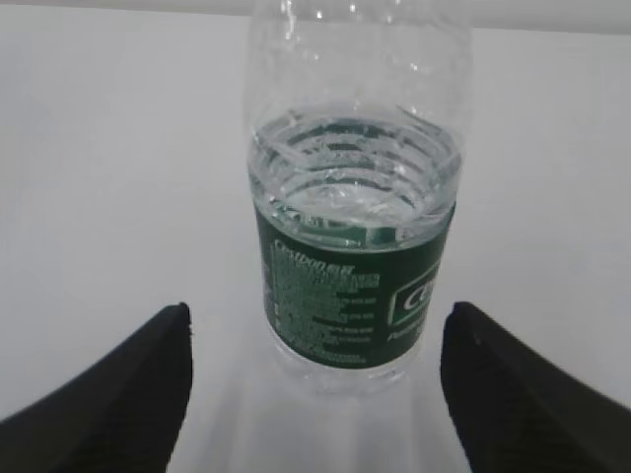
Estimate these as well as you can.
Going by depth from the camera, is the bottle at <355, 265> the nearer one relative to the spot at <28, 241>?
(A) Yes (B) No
(A) Yes
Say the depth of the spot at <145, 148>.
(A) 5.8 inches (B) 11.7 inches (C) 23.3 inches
(B) 11.7 inches
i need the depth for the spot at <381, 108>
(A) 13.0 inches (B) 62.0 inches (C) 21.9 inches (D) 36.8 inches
(A) 13.0 inches
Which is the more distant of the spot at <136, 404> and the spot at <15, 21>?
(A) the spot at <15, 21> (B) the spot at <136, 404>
(A) the spot at <15, 21>
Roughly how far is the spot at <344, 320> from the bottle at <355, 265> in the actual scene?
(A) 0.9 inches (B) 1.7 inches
(A) 0.9 inches
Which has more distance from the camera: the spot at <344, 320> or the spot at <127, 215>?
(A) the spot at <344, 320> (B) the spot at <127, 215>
(B) the spot at <127, 215>
